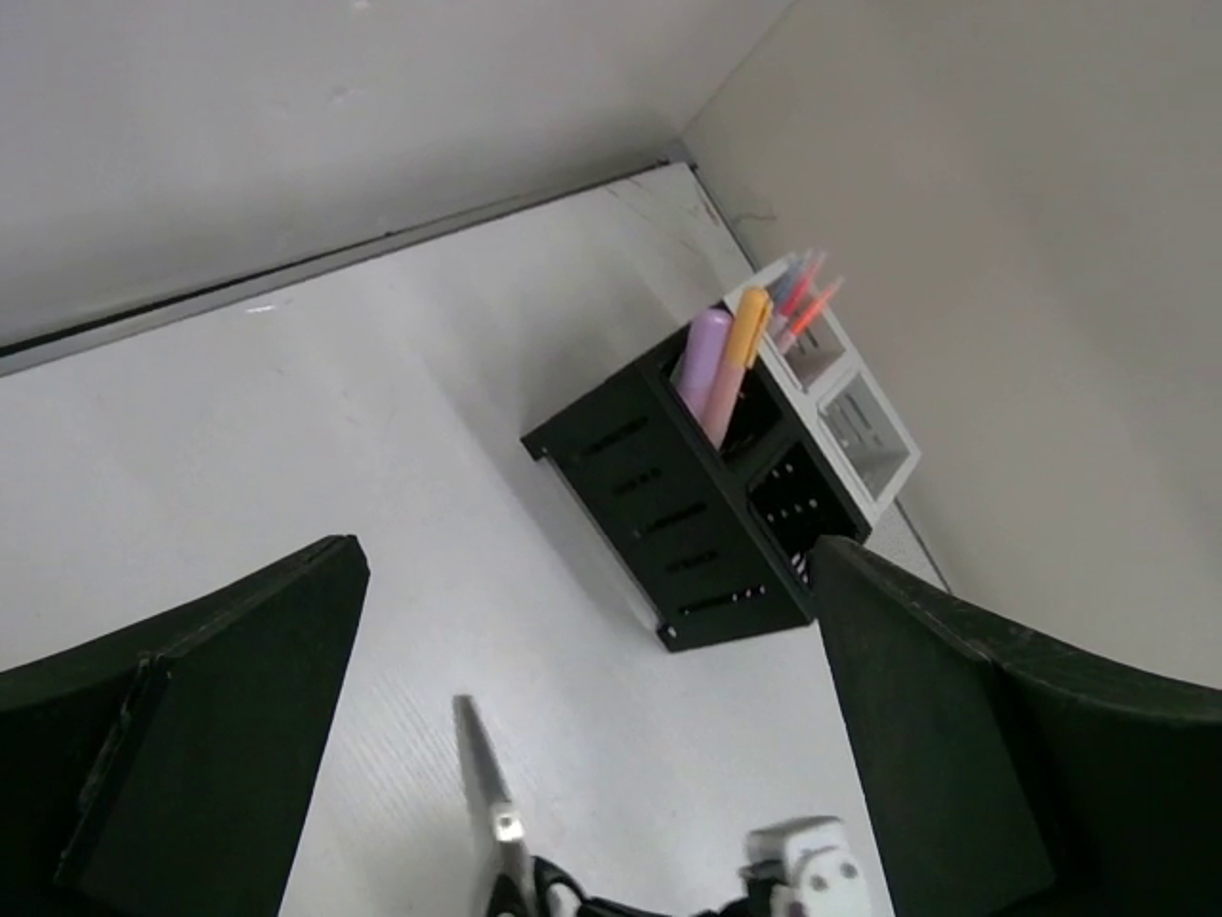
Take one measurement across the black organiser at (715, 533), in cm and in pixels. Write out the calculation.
Actual size ≈ 18.4 cm
Edge pixels: (621, 371), (797, 626)
Size in the image = √((797 - 621)² + (626 - 371)²) = 310 px
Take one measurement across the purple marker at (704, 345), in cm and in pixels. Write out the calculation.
Actual size ≈ 5.8 cm
Edge pixels: (687, 404), (716, 309)
Size in the image = √((716 - 687)² + (404 - 309)²) = 99 px
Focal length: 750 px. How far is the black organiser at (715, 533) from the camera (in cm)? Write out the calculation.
Distance from the camera = focal length × actual size / size in the image = 750 × 18.4 / 310 = 44.5 cm
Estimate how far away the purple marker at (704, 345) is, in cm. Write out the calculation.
Distance from the camera = focal length × actual size / size in the image = 750 × 5.8 / 99 = 43.9 cm
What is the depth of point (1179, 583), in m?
0.66
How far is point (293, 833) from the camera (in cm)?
11.8
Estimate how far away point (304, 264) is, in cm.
47.3
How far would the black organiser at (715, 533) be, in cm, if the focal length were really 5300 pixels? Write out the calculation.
Distance from the camera = focal length × actual size / size in the image = 5300 × 18.4 / 310 = 314.6 cm
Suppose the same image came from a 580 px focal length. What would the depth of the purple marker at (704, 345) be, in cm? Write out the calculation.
Distance from the camera = focal length × actual size / size in the image = 580 × 5.8 / 99 = 34.0 cm
